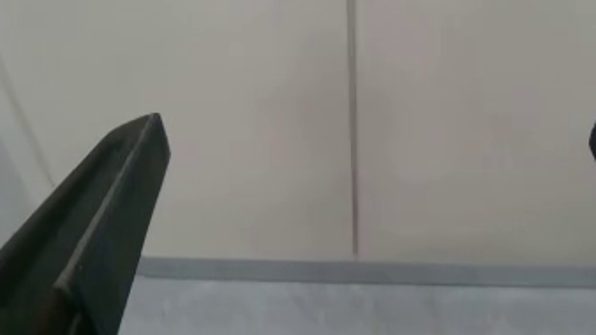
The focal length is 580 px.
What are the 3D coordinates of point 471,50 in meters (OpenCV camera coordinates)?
(0.179, -0.122, 0.580)

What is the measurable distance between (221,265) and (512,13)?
0.568m

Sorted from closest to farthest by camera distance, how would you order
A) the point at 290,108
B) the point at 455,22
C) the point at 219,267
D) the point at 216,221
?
the point at 455,22
the point at 290,108
the point at 216,221
the point at 219,267

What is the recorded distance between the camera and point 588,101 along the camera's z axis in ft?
1.975

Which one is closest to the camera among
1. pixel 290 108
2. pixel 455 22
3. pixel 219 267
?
pixel 455 22

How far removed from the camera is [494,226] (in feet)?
2.403

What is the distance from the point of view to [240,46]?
607mm

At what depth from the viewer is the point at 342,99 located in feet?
2.083

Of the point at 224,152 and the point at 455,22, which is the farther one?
the point at 224,152

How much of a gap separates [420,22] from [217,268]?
51.9 cm

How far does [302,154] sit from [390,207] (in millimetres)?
137

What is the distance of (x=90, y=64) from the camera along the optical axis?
64.2 centimetres

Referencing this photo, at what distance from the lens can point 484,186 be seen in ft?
2.270

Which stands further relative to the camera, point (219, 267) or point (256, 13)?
point (219, 267)

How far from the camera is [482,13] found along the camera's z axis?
553 mm

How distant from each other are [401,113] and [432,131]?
1.75 inches

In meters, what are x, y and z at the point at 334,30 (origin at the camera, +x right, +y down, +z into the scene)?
(0.037, -0.140, 0.584)

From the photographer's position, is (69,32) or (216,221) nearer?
(69,32)

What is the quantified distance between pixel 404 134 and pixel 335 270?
11.94 inches

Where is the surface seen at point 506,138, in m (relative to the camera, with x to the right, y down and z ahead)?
(0.239, -0.034, 0.643)

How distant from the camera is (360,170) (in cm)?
69.6

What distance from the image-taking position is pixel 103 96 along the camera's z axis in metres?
0.665

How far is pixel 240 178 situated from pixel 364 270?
0.877 feet
